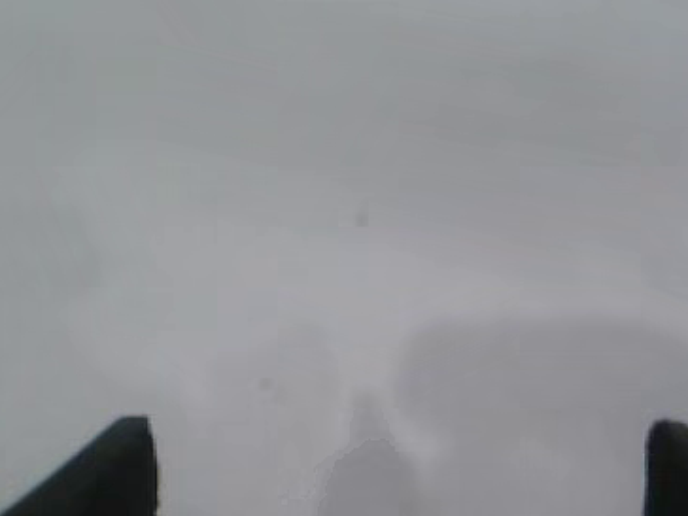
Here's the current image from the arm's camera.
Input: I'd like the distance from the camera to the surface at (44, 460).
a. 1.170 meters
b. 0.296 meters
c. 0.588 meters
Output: b. 0.296 meters
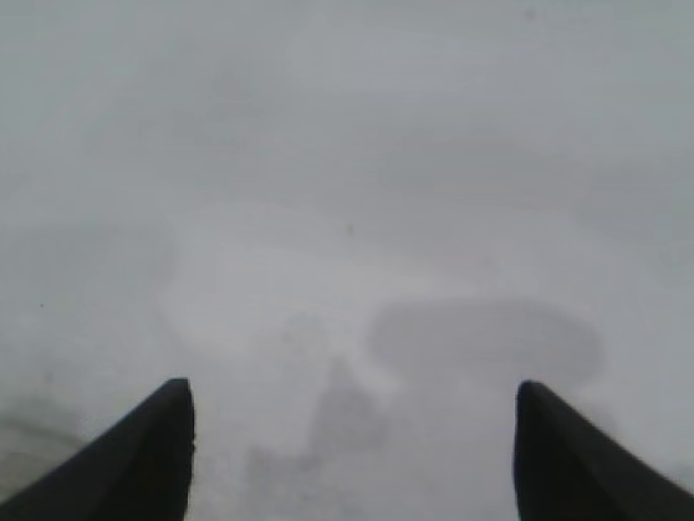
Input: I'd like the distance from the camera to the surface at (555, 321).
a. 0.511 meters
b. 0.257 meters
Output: b. 0.257 meters
